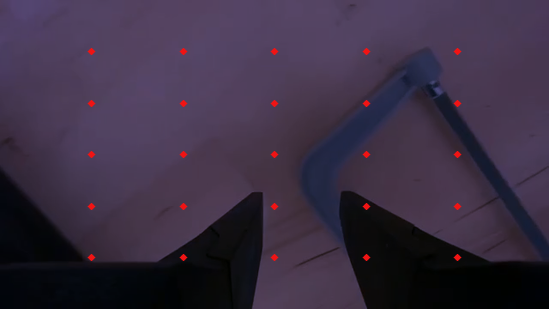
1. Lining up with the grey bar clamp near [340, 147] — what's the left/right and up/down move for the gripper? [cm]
right 1.8 centimetres and up 1.6 centimetres
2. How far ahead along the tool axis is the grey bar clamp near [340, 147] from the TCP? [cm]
2.3 centimetres
